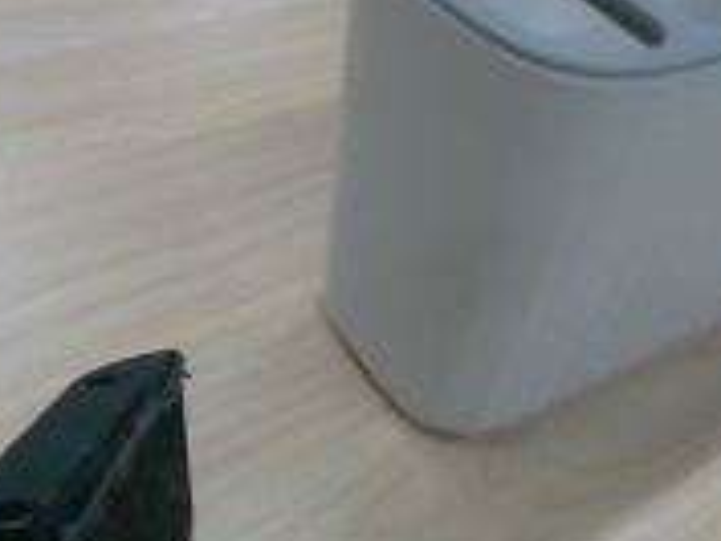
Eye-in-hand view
<question>Looking at this photo, what's the depth of the holder @ x=625, y=115? A rough figure will do.</question>
<answer>0.16 m, roughly.</answer>
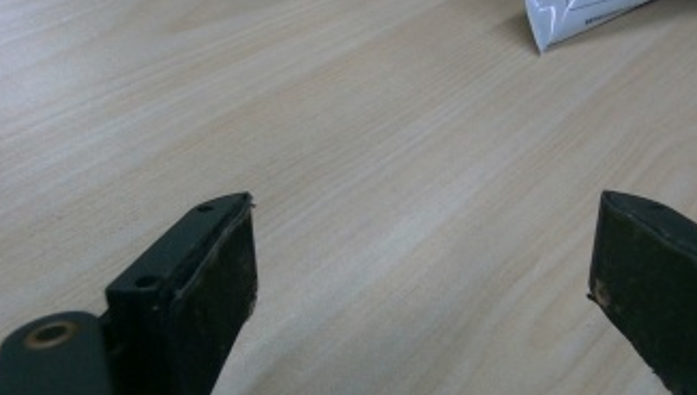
<question>Looking at this photo, what's the depth of the surface at x=567, y=71? A rough figure will do.</question>
<answer>0.19 m, roughly.</answer>
